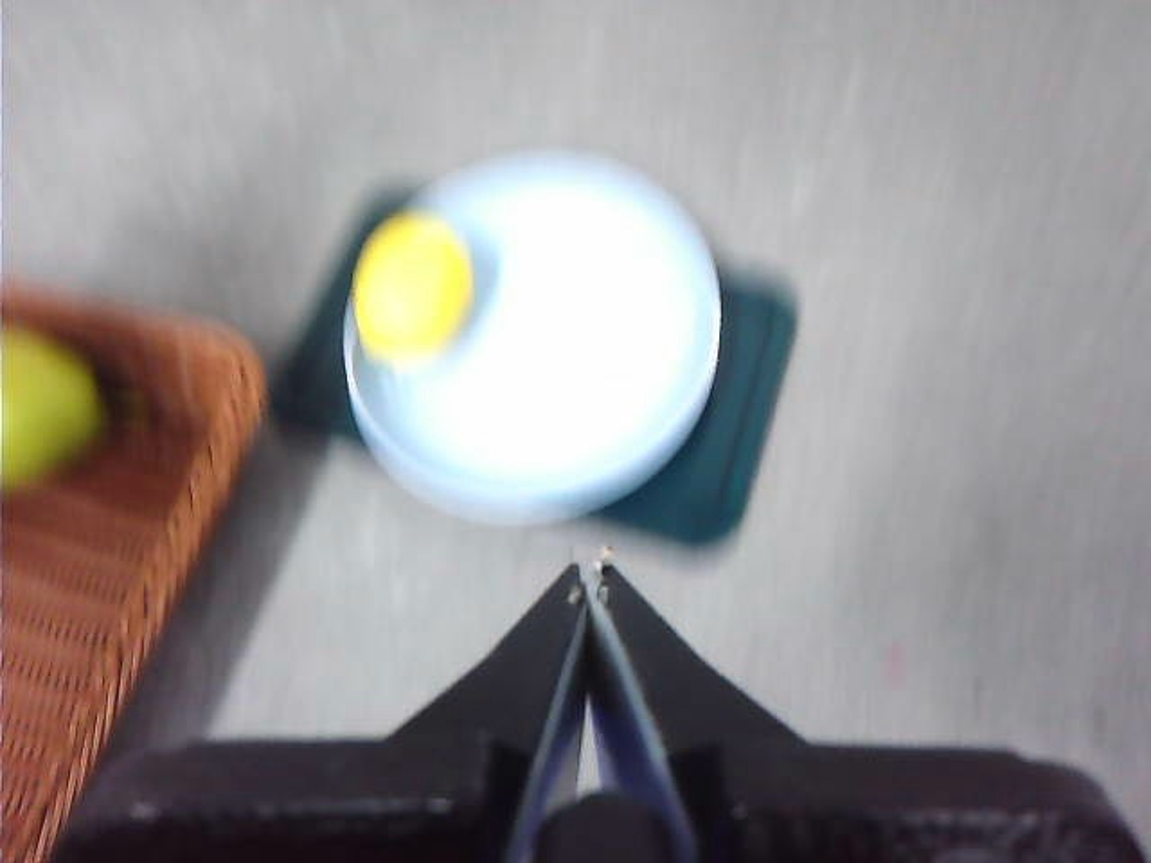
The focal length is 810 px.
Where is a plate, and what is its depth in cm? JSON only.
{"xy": [556, 360], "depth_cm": 44.1}
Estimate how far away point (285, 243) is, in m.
0.502
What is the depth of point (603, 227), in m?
0.465
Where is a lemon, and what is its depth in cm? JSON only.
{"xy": [414, 288], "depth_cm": 40.9}
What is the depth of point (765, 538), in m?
0.403
